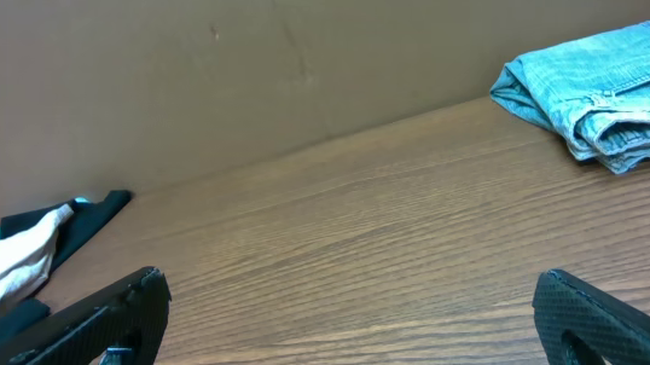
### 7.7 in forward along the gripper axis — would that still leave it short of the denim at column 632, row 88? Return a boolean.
True

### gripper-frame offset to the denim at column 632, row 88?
Right by 276 mm, down by 37 mm and forward by 302 mm

